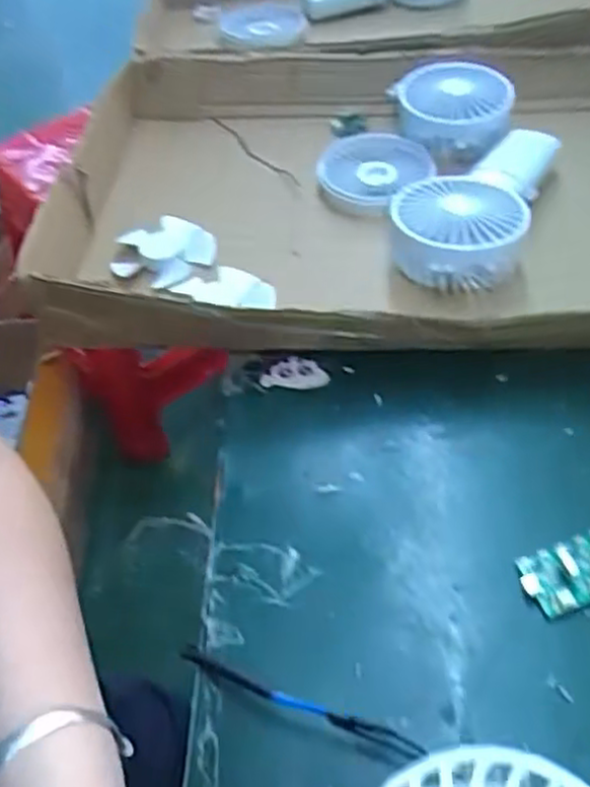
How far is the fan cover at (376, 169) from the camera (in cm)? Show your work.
Opposite edges: (315, 174), (436, 174)
Physical size ~ 9.6 cm
Size in pixels = 436 - 315 = 121 px
Focal length ~ 730 px
Distance from the camera = focal length * physical size / size in pixels = 730 * 9.6 / 121 = 57.9 cm
